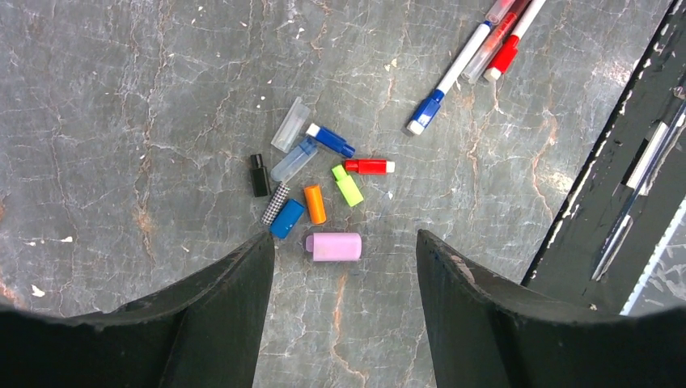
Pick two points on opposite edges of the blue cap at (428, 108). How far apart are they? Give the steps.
Actual size ~ 4.2 cm
Opposite edges: (411, 132), (441, 91)
Size in pixels = sqrt((441 - 411)**2 + (132 - 91)**2) = 51 px
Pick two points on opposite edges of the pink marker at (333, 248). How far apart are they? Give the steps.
Actual size ~ 2.2 cm
Opposite edges: (333, 233), (333, 260)
Size in pixels = 260 - 233 = 27 px
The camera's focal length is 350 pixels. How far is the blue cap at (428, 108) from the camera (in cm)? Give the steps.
Distance = focal length * actual size / size in pixels = 350 * 4.2 / 51 = 28.8 cm
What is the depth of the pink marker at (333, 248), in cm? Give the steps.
Distance = focal length * actual size / size in pixels = 350 * 2.2 / 27 = 28.5 cm
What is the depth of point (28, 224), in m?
0.260
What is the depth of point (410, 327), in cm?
32.7
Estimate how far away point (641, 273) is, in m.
0.358
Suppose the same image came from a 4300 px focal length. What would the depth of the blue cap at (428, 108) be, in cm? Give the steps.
Distance = focal length * actual size / size in pixels = 4300 * 4.2 / 51 = 354.1 cm
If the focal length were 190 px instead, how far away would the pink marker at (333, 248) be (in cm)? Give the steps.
Distance = focal length * actual size / size in pixels = 190 * 2.2 / 27 = 15.5 cm
